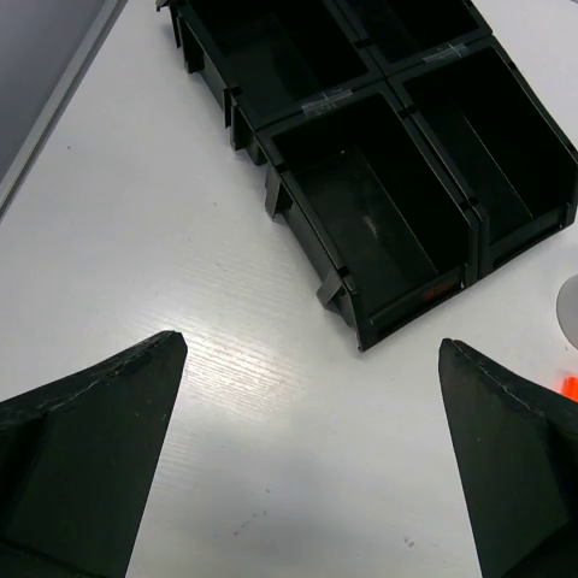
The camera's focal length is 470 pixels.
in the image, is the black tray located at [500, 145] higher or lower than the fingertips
The black tray located at [500, 145] is higher in the image.

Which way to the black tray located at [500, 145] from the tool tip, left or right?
To line up with the black tray located at [500, 145], the gripper must shift right.

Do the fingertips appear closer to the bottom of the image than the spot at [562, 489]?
No.

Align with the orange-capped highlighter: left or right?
With respect to the fingers, the orange-capped highlighter is located on the right.

